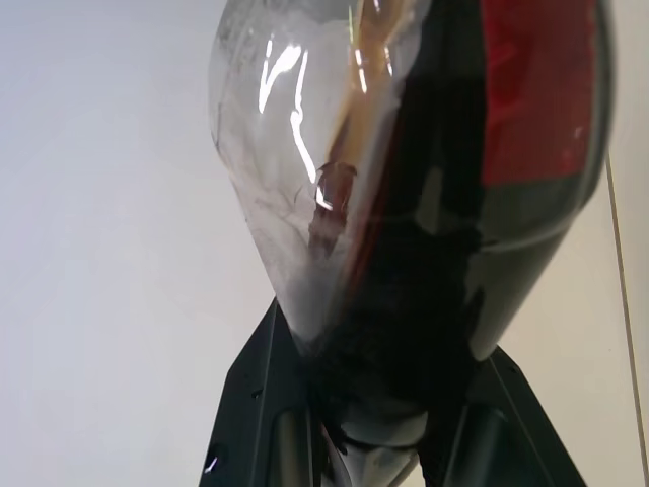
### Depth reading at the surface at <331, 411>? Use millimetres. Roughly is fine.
66

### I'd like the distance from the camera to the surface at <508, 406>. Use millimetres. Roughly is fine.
66

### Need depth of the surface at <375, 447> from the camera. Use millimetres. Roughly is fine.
69

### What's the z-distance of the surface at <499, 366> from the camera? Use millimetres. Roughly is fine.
74

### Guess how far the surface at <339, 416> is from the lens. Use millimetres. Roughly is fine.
66

